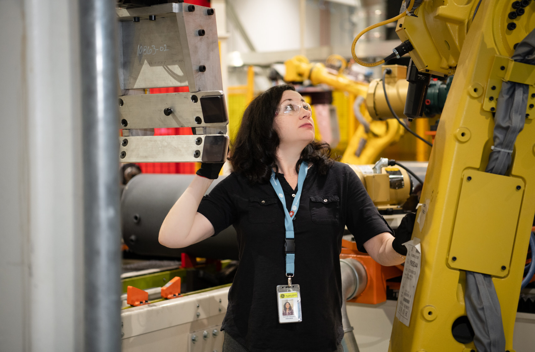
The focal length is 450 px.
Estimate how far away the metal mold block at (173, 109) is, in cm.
151.1
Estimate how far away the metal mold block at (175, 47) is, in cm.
151.6
